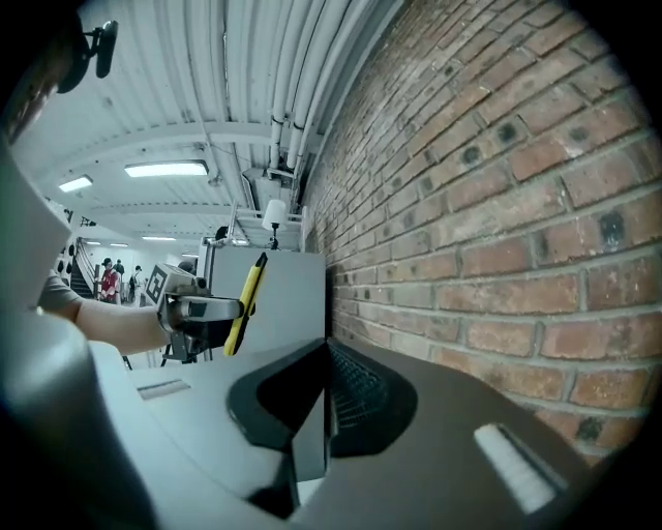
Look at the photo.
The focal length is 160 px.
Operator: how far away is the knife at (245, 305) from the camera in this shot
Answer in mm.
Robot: 207 mm
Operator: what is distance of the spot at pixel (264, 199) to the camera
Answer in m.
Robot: 2.107 m
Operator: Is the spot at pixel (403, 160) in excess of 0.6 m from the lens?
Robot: no
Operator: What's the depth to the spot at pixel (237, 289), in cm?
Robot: 56.8 cm
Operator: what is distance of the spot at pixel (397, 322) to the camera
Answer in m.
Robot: 0.367 m
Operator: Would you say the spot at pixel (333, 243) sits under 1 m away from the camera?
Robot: yes
